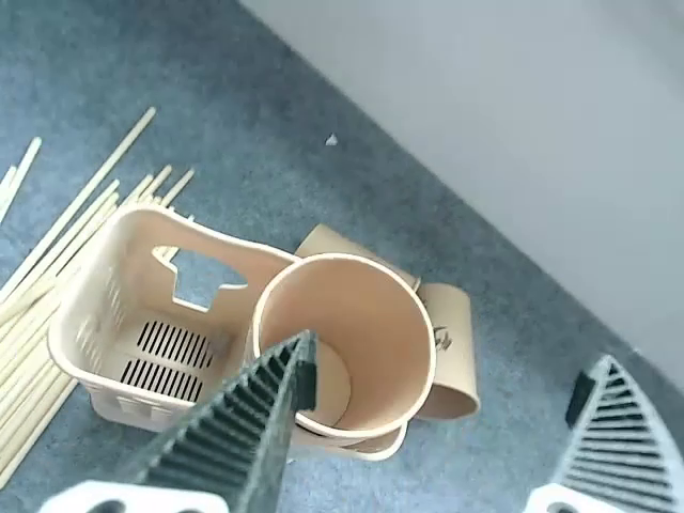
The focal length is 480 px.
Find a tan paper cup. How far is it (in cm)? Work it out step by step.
Position in the image: (452, 400)
Edges: (448, 284), (448, 418)
Apparent span = 418 - 284 = 134 px
Physical span ≈ 10.3 cm
Depth = focal length * physical span / apparent span = 480 * 10.3 / 134 = 36.9 cm
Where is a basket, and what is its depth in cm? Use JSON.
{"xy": [148, 352], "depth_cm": 30.8}
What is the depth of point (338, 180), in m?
0.446
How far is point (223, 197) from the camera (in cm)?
39.4
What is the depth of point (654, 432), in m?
0.088
